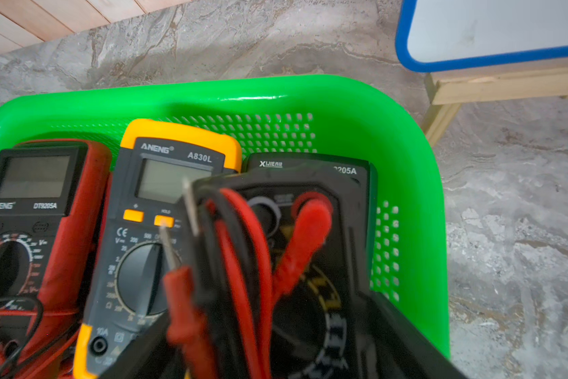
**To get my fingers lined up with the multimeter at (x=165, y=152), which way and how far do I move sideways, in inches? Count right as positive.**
-3

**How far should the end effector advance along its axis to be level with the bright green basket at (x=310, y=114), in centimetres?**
9

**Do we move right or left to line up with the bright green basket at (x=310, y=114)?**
right

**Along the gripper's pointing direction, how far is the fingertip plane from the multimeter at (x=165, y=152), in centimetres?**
6

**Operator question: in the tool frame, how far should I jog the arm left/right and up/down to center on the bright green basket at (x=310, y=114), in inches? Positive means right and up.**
(1, 2)

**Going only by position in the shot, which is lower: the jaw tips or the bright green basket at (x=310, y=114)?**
the jaw tips

